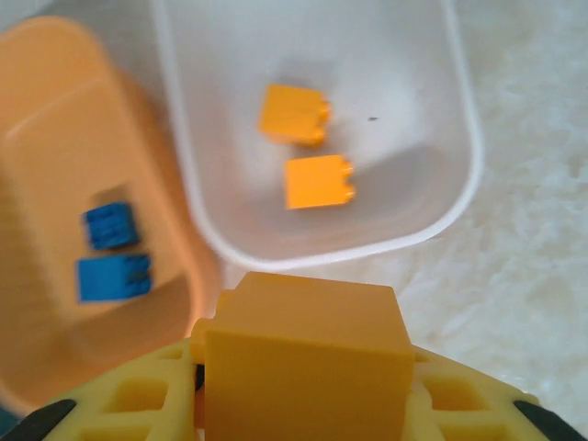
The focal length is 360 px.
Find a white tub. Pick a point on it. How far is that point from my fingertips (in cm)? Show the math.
Where the fingertips would meet: pixel (296, 360), depth ≈ 9.3 cm
White tub: pixel (459, 139), depth ≈ 20.1 cm
Forward = object depth - fingertip depth = 20.1 - 9.3 = 10.8 cm
Right of the fingertips ≈ 9.2 cm
Down from the fingertips ≈ -8.3 cm
Straight-line distance = √(forward² + right² + down²) = √(10.8² + 9.2² + (-8.3)²) = 16.4 cm
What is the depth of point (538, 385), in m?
0.239
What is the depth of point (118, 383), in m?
0.066
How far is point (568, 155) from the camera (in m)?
0.239
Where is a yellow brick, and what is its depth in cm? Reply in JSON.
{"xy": [304, 354], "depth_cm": 6.0}
